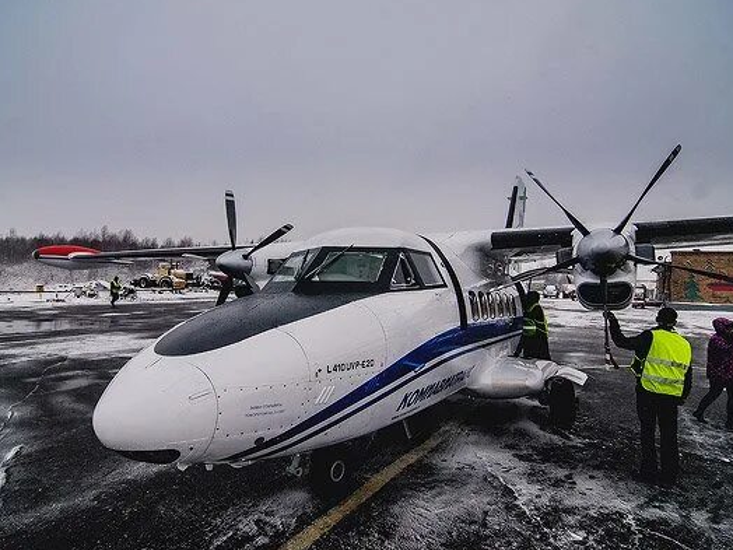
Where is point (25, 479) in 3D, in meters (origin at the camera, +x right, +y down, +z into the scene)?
(-3.66, 2.20, 4.84)

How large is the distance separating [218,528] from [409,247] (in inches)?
136

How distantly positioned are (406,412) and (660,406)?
110 inches

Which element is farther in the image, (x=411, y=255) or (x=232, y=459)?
(x=411, y=255)

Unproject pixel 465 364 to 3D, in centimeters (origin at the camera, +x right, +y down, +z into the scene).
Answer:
(127, 116, 606)

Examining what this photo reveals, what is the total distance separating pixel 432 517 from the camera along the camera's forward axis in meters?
4.12

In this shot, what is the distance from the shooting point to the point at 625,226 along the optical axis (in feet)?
22.7

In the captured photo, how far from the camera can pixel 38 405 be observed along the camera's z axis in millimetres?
7731

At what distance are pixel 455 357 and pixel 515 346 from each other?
3.50 meters

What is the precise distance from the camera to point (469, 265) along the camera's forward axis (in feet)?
23.9

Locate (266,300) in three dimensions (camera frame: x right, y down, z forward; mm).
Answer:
(-934, 235, 4287)

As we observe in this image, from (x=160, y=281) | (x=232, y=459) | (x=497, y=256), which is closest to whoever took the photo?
(x=232, y=459)

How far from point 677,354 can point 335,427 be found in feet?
12.5

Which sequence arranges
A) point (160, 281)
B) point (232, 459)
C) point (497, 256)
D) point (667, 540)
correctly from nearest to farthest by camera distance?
point (232, 459) → point (667, 540) → point (497, 256) → point (160, 281)

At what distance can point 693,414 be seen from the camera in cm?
784

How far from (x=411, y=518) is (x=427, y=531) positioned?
0.23m

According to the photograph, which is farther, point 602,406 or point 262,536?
point 602,406

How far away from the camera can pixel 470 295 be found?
260 inches

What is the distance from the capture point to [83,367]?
1087cm

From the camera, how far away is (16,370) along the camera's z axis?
34.6 feet

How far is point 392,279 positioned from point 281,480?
241cm

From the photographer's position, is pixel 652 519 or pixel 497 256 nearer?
pixel 652 519

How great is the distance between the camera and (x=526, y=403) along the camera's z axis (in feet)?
27.1
